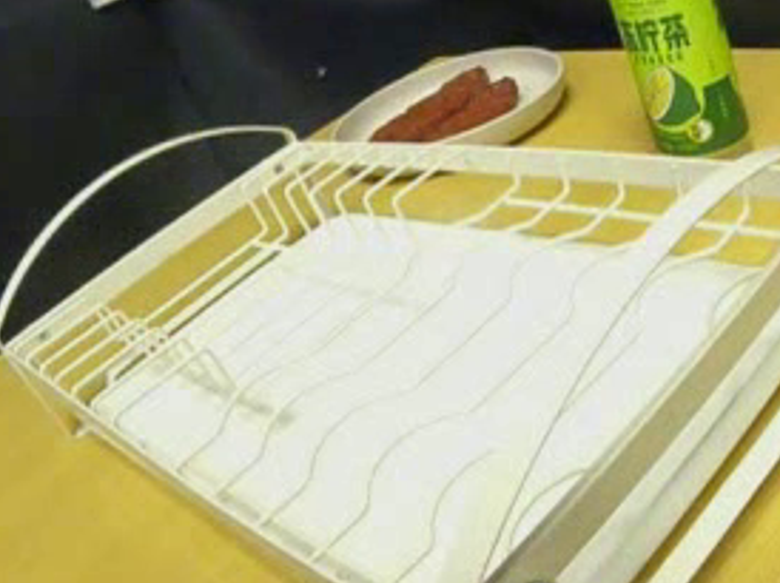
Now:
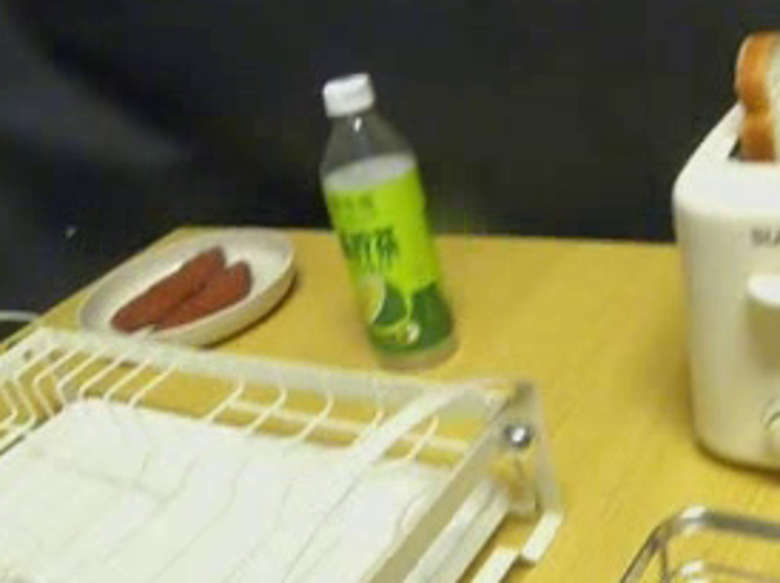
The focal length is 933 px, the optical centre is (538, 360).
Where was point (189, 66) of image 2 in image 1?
out of view
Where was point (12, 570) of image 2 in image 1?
[252, 390]
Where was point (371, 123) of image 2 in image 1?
out of view
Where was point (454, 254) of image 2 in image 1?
[742, 58]
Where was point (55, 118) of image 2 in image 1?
out of view
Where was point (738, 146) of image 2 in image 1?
out of view
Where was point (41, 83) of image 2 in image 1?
out of view
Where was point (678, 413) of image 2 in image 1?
out of view
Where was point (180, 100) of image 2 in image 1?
out of view
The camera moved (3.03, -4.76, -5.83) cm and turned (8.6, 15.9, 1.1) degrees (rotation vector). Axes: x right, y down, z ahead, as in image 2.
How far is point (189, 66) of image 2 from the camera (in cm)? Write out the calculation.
In image 1: out of view, so can't triangulate
Estimated depth ≈ 87.5 cm
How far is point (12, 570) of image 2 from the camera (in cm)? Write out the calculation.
In image 1: (252, 390)
Lens distortion: too large to triangulate
Estimated depth ≈ 47.3 cm
